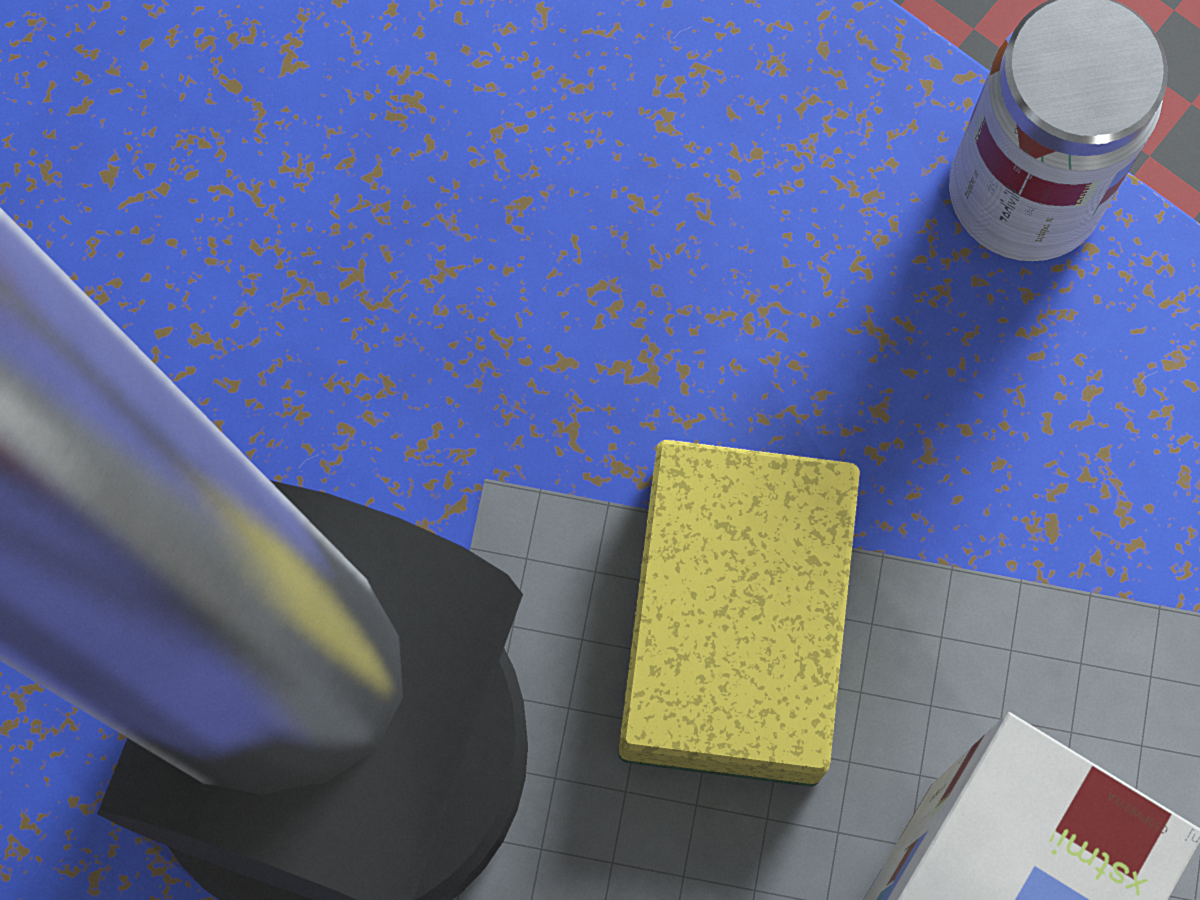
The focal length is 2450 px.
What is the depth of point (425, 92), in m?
0.962
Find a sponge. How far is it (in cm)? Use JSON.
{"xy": [740, 614], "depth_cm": 87.2}
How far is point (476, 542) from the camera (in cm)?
91.3
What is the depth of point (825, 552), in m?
0.878
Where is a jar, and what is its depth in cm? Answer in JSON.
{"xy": [1057, 127], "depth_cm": 83.4}
